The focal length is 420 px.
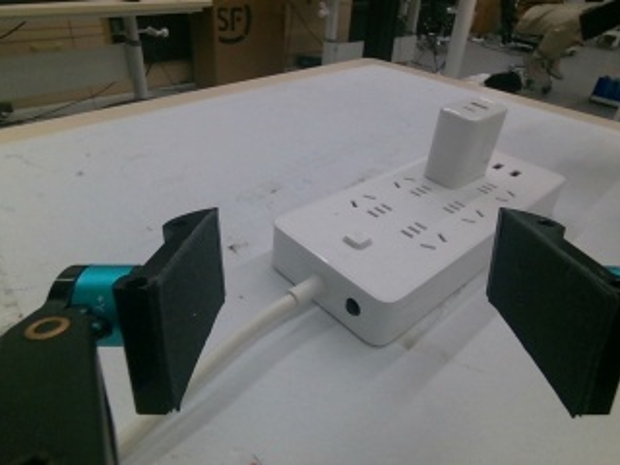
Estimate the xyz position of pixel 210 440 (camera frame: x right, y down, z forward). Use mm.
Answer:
(-38, 79, 160)

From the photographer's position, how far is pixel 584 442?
16.8cm

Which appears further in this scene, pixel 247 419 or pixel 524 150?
pixel 524 150

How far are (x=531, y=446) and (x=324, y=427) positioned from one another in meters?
0.084

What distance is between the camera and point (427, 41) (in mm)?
3050

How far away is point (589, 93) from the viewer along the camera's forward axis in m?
2.829

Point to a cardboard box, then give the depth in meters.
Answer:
(243,30), 2.496 meters

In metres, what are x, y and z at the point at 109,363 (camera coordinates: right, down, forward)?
(-0.088, 0.058, 0.187)

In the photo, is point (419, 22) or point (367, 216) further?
point (419, 22)

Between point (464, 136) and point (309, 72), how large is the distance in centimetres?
40.8

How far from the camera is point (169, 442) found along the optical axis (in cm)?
15.9

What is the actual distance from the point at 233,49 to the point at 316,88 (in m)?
2.208

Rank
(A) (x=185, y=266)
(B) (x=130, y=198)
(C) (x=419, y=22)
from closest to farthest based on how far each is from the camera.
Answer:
(A) (x=185, y=266), (B) (x=130, y=198), (C) (x=419, y=22)

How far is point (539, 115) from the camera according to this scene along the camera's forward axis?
0.528m

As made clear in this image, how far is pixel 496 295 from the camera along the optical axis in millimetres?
114

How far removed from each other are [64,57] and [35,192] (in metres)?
1.640

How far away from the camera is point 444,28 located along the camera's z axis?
296.4 cm

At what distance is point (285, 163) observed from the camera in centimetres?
36.2
